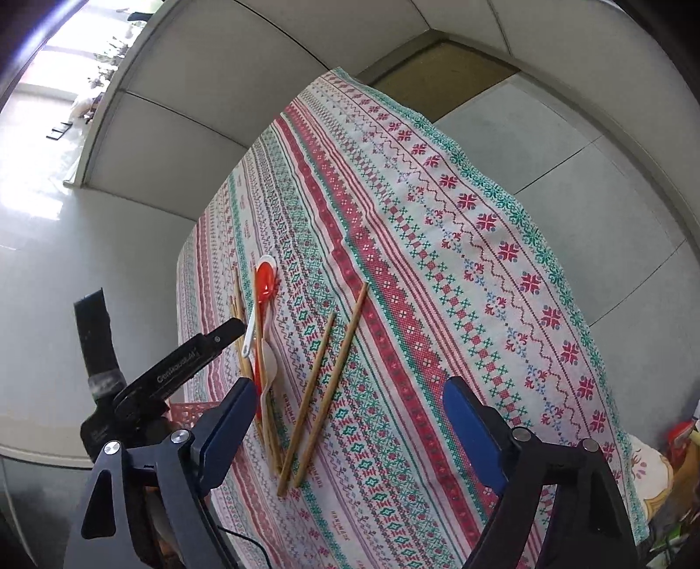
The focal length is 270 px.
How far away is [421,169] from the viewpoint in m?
0.22

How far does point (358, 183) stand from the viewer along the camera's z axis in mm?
272

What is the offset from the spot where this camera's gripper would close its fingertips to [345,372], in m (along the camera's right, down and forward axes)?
(-0.007, 0.023, 0.116)

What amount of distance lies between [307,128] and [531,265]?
14.62 inches

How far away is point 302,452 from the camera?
264 millimetres

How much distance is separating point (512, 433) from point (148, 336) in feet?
2.82

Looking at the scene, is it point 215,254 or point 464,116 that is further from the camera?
point 464,116

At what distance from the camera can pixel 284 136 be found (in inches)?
15.34

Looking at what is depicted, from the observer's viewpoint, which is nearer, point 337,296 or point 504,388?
point 504,388

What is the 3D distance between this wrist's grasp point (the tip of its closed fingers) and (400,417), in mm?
103

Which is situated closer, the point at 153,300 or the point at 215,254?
the point at 215,254

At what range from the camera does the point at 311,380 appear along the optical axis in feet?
0.86

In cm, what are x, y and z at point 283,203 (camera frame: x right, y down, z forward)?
(-9.5, -14.6, 34.8)

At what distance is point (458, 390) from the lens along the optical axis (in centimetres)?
10.1

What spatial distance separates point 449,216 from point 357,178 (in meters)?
0.12

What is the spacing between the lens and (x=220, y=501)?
14.09 inches

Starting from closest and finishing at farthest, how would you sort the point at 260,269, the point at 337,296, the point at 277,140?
1. the point at 337,296
2. the point at 260,269
3. the point at 277,140

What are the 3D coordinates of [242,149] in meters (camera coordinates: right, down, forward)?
(-0.399, -0.578, 0.802)

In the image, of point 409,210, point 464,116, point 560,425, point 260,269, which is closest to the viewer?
point 560,425

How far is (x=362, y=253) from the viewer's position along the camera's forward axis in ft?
0.82

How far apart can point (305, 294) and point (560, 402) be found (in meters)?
0.26

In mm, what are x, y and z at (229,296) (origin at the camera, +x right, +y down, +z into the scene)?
(-195, -18, 402)

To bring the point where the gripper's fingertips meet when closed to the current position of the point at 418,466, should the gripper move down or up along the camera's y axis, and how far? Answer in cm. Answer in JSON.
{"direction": "down", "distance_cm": 9.5}

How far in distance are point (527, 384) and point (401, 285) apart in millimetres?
129

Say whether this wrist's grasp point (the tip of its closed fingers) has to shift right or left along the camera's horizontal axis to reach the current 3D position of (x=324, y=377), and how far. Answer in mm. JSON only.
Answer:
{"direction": "left", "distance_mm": 27}

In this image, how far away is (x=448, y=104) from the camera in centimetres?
55.9

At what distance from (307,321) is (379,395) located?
110 millimetres
